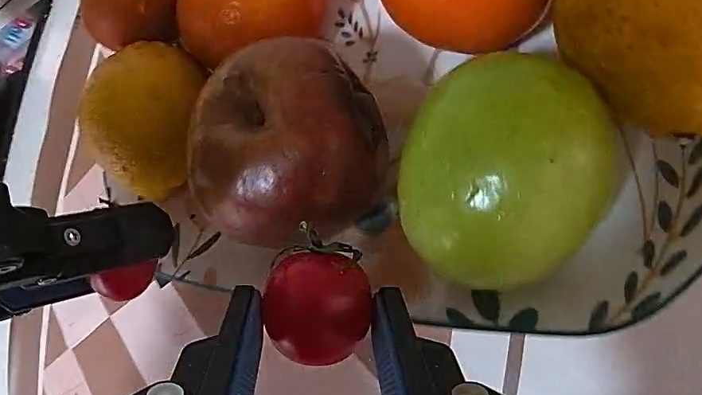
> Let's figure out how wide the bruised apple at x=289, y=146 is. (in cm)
5.9
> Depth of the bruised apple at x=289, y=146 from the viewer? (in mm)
130
